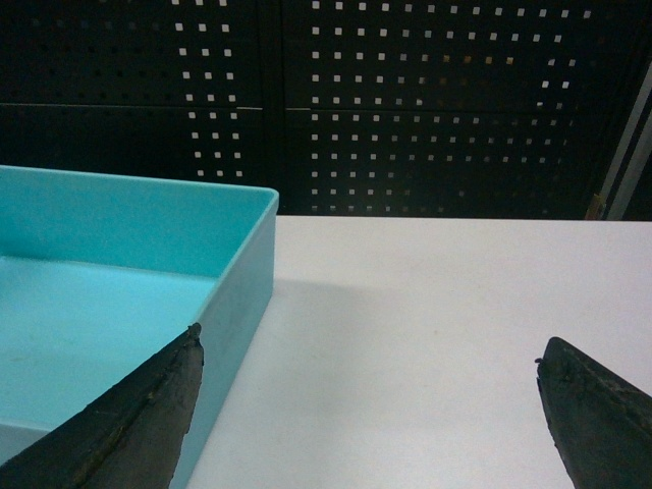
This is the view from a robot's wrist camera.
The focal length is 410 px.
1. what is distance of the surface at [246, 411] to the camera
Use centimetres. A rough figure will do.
29 centimetres
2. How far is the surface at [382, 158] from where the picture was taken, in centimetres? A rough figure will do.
78 centimetres
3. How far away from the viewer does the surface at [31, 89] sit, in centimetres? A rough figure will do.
70 centimetres
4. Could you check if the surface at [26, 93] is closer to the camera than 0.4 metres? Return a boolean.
false
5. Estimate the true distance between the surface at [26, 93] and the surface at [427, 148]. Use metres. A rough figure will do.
0.72 metres
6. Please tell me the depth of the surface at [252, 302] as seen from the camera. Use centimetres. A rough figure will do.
32 centimetres
